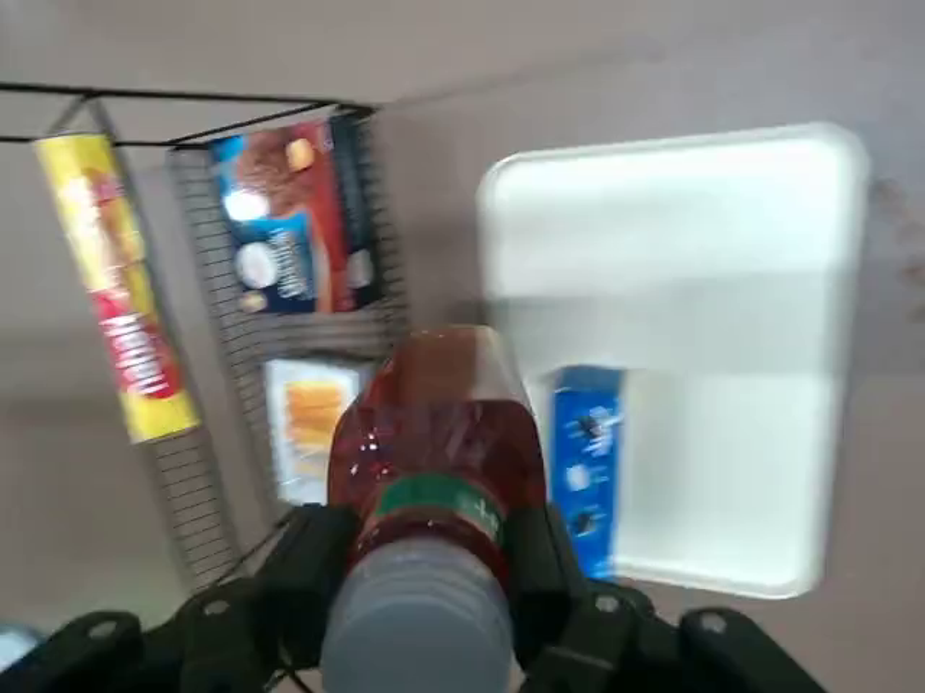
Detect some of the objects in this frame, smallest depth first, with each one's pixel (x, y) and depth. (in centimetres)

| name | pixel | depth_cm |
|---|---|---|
| white tray | [717, 272] | 42.5 |
| blue box | [587, 419] | 43.2 |
| blue cookie package | [294, 201] | 46.5 |
| white food package | [305, 397] | 53.0 |
| black wire rack | [182, 468] | 67.5 |

